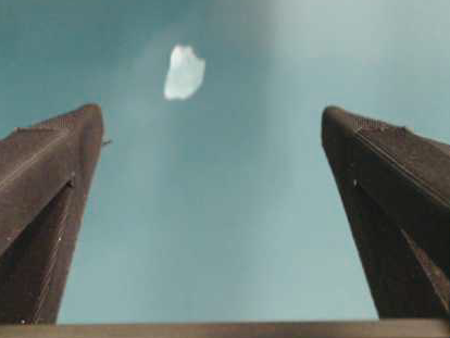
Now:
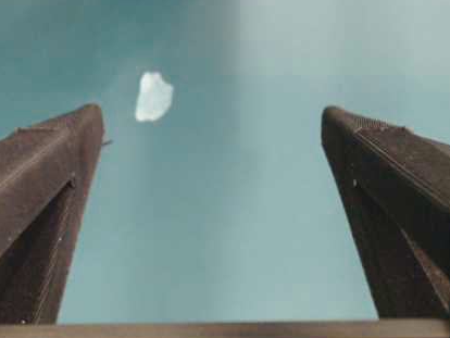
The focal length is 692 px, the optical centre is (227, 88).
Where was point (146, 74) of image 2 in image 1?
[177, 48]
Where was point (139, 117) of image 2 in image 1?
[168, 95]
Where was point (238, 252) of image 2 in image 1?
[267, 247]
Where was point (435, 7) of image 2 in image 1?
out of view
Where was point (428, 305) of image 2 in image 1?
on the gripper
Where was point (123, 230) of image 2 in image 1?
[143, 218]
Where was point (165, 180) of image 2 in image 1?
[191, 166]
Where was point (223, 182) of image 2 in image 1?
[253, 170]
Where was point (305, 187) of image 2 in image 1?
hidden
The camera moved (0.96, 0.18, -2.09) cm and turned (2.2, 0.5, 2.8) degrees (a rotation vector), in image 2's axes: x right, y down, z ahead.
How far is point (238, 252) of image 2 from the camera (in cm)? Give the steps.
Same point in image 1: (267, 247)
Lens distortion: small
Without the rotation = (267, 247) rotated by (-2.2, -0.5, -2.8) degrees = (270, 273)
Disparity in x = 270 - 238 = 32 px
Pixels from centre = 270 - 227 = 43 px
Depth = (focal length · move right - pixels from centre · move ahead) / disparity = (692 · 0.96 - 43 · (-2.09)) / 32 = (664.32 - (-89.87)) / 32 = 754.19 / 32 = 23.6 cm
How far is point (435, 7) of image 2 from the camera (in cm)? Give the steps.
Same point in image 1: out of view, so can't triangulate
Depth by eye ≈ 28.0 cm
